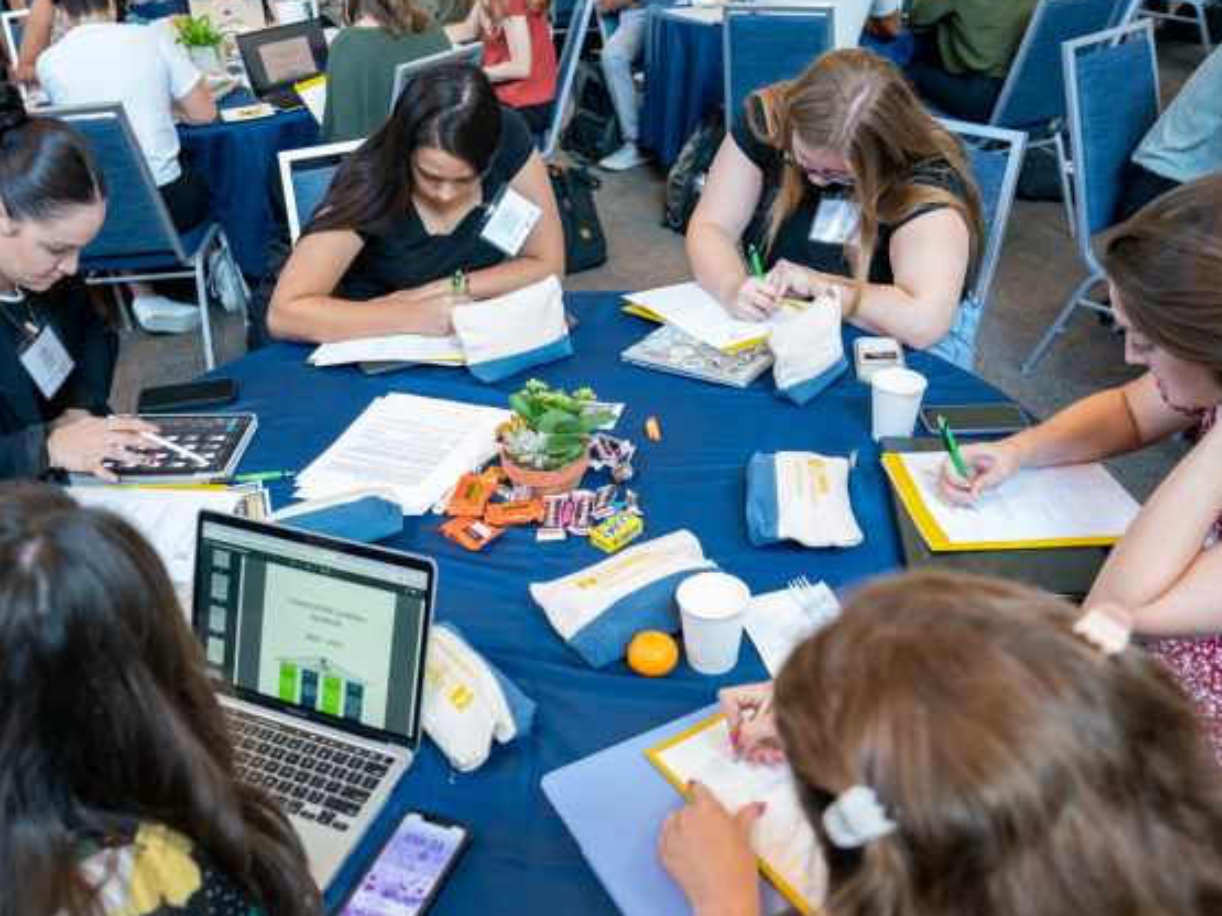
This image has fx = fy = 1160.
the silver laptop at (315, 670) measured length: 33.6 cm
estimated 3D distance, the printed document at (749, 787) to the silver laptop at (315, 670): 44.9 cm
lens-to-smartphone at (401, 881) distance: 105.1 cm
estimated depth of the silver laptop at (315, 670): 117.7 cm
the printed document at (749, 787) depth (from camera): 112.7 cm
